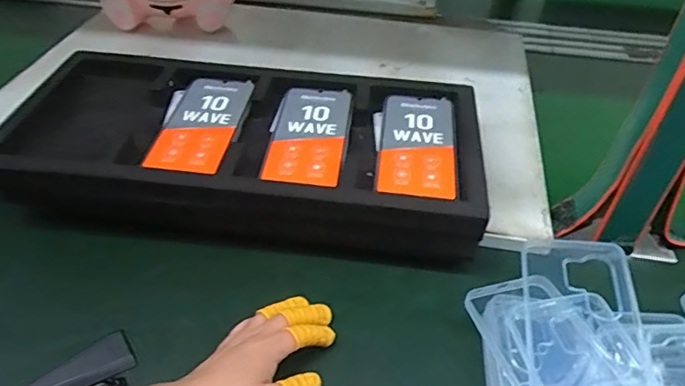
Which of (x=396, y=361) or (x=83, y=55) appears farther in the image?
(x=83, y=55)

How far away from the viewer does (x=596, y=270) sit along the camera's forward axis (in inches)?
17.43

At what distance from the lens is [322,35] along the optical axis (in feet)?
2.76

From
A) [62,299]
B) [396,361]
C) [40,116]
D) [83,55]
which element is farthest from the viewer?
[83,55]

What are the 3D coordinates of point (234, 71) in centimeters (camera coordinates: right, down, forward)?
(-12.9, -14.5, 63.5)

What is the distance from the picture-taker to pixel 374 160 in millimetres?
541

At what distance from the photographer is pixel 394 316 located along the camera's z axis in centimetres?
48.1

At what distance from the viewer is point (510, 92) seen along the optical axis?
0.74 meters

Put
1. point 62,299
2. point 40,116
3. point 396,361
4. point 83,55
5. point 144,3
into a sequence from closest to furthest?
point 396,361 < point 62,299 < point 40,116 < point 83,55 < point 144,3

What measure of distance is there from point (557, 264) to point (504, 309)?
6.3cm

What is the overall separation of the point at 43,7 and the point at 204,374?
836 mm

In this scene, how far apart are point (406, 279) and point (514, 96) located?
0.35m

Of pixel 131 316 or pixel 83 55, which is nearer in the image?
pixel 131 316

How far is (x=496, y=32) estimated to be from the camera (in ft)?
2.95

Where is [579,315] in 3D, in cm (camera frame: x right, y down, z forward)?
(19.2, 9.9, 43.1)

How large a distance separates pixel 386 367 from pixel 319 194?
0.16 meters

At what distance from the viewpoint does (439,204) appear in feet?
1.55

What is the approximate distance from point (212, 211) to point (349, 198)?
130 millimetres

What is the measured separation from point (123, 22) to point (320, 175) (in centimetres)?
50.6

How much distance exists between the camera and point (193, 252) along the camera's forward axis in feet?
1.75

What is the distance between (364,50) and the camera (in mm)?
814

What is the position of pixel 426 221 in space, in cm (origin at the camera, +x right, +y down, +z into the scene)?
(7.5, 2.6, 47.4)

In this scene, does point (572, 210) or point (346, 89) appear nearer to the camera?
point (572, 210)
